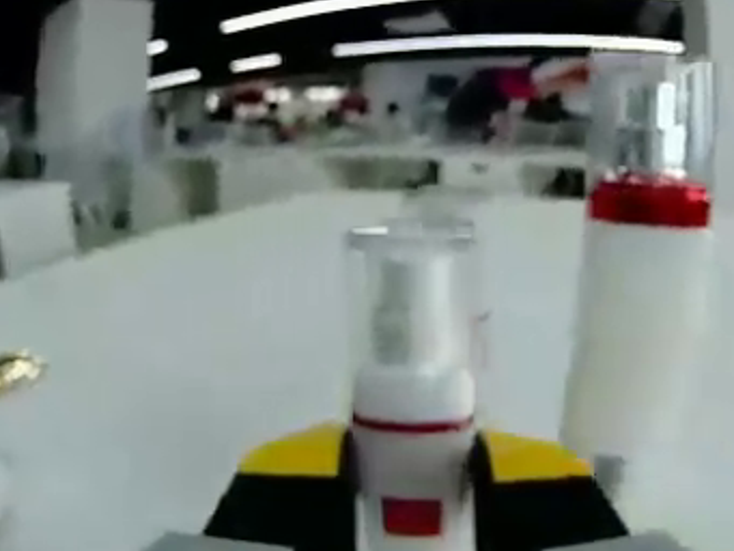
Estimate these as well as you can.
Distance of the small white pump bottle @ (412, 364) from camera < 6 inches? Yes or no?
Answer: yes
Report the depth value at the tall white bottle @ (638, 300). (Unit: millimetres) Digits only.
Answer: 111
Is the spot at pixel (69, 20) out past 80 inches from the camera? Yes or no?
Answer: yes
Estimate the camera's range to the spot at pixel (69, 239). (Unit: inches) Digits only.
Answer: 67.6
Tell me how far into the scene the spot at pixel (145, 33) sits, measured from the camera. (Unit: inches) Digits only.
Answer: 153.0
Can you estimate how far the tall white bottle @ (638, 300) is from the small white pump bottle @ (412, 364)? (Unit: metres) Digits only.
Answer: 0.068
